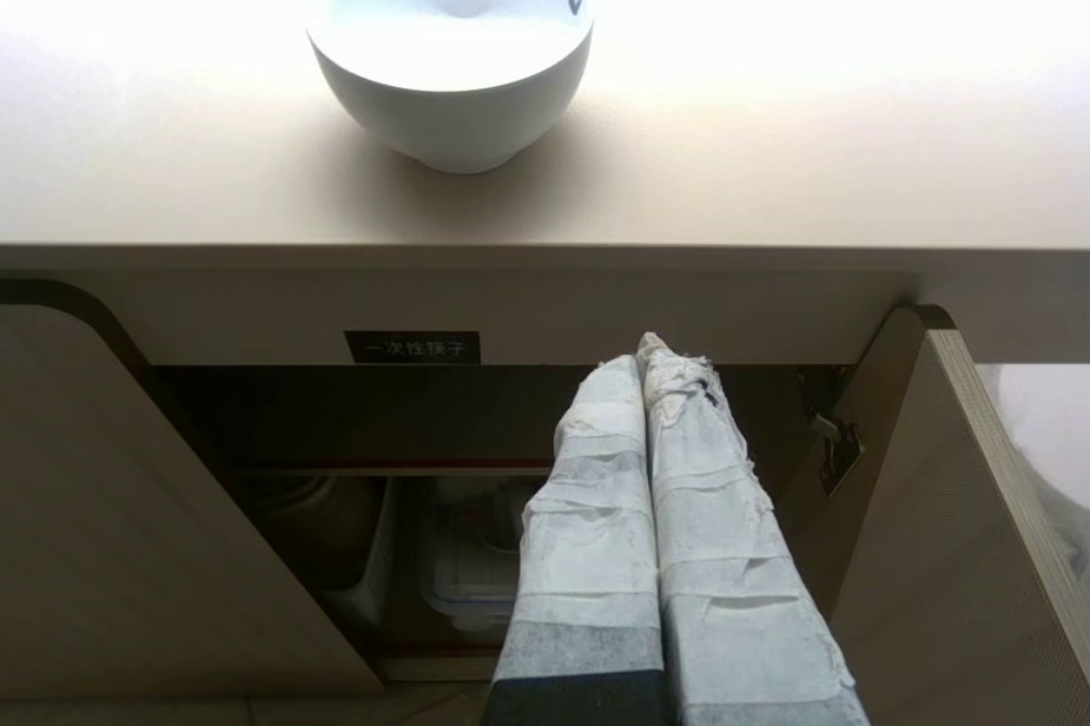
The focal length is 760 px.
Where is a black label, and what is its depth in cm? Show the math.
Pixel: (411, 347)
Edge pixels: (349, 347), (480, 348)
Size in pixels = sqrt((480 - 349)^2 + (348 - 347)^2) = 131 px
Real size ≈ 7.0 cm
Depth = focal length * real size / size in pixels = 760 * 7.0 / 131 = 40.6 cm
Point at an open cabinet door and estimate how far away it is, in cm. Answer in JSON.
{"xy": [991, 578], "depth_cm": 33.4}
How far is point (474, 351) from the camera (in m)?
0.415
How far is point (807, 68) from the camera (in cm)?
39.0
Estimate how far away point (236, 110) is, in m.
0.355
